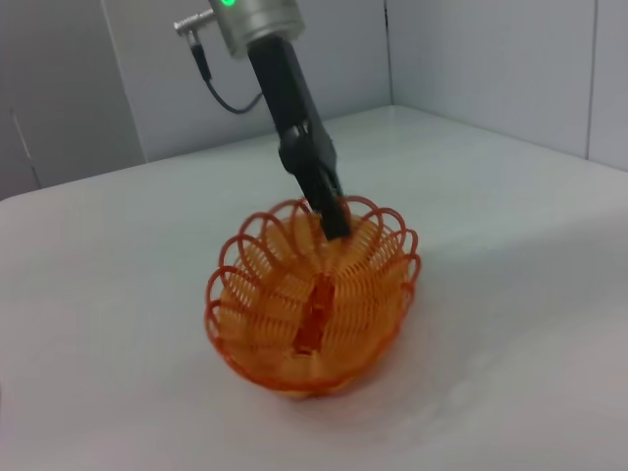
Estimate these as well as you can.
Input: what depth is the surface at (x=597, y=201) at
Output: Roughly 0.530 m.
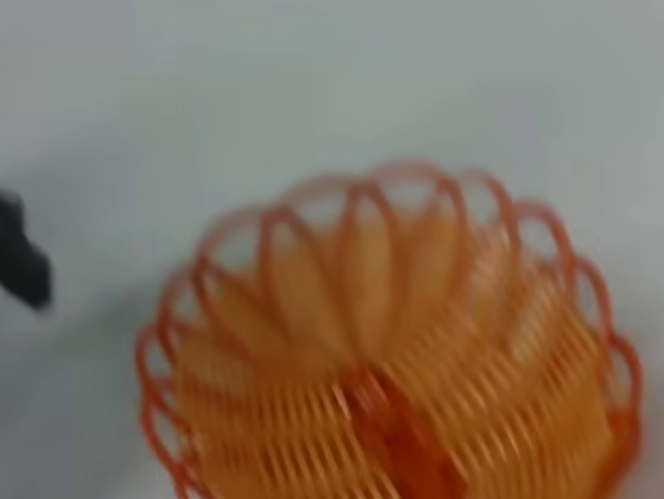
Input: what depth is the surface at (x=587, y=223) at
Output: Roughly 0.436 m.
